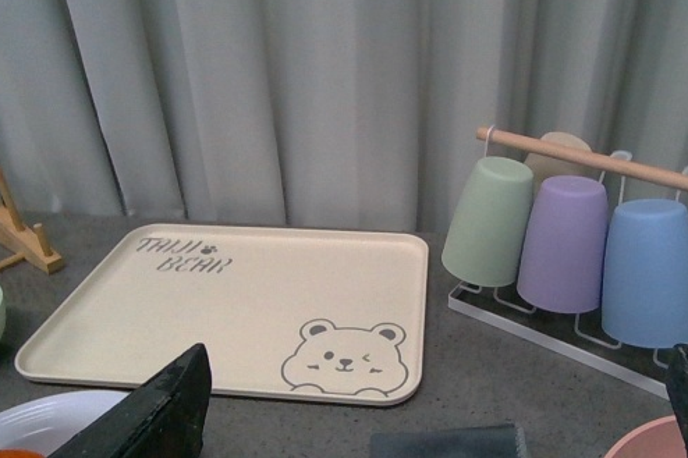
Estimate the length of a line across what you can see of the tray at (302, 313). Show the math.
Actual span ≈ 38.3 cm
Edges: (65, 300), (424, 321)
Apparent span = √((424 - 65)² + (321 - 300)²) = 360 px
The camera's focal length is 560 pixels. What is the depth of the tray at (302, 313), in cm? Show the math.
Depth = focal length × actual span / apparent span = 560 × 38.3 / 360 = 59.6 cm
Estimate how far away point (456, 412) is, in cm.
46.7
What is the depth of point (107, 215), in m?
0.771
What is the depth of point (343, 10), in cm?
58.6
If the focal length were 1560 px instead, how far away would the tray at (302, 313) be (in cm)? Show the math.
Depth = focal length × actual span / apparent span = 1560 × 38.3 / 360 = 166.0 cm
